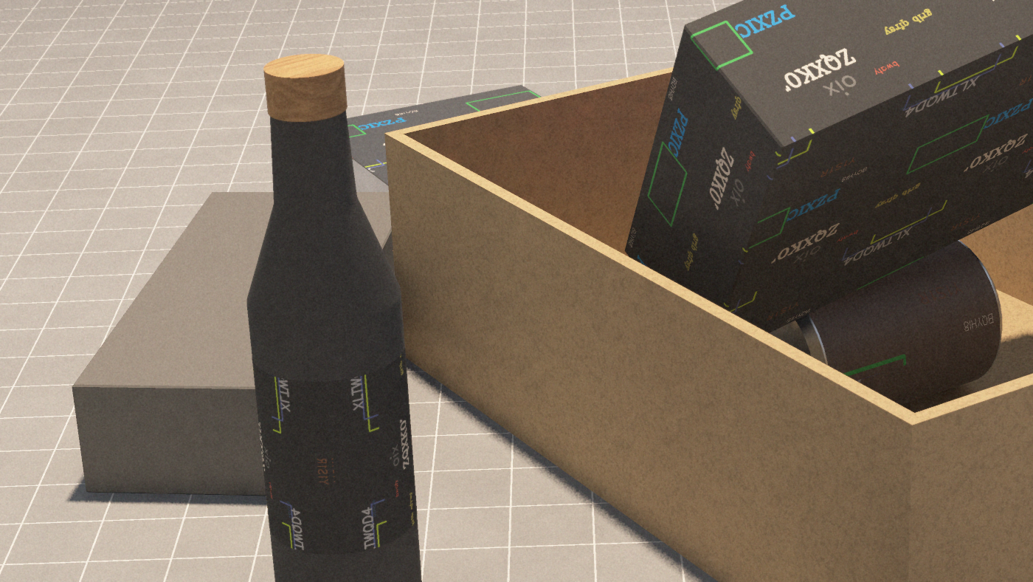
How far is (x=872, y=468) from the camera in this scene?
805 millimetres

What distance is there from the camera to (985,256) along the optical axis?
1.180m

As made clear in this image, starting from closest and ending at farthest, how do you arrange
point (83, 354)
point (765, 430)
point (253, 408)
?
1. point (765, 430)
2. point (253, 408)
3. point (83, 354)

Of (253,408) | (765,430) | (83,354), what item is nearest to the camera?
(765,430)

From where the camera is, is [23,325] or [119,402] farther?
[23,325]

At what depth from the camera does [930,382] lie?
1030 millimetres

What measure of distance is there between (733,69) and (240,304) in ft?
1.039

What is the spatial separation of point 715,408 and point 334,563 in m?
0.164

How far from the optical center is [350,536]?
0.872 metres

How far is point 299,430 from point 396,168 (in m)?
0.267

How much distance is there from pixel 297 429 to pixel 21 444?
0.863 feet

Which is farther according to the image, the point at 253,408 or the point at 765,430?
the point at 253,408

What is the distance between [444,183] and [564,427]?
0.441 feet

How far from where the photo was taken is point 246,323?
41.42 inches

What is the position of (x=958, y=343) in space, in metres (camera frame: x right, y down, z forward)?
(0.204, 0.024, 1.026)

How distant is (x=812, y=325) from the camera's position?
3.250 ft

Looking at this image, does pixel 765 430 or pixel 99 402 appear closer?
pixel 765 430

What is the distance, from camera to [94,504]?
1008mm

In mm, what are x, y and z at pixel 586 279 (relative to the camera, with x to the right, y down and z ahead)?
(30, -5, 956)

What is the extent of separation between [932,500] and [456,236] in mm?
331

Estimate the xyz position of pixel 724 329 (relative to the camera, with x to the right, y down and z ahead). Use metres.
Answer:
(0.082, 0.015, 0.869)

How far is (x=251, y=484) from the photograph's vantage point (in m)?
1.005

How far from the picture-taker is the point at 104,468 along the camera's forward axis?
1012 mm
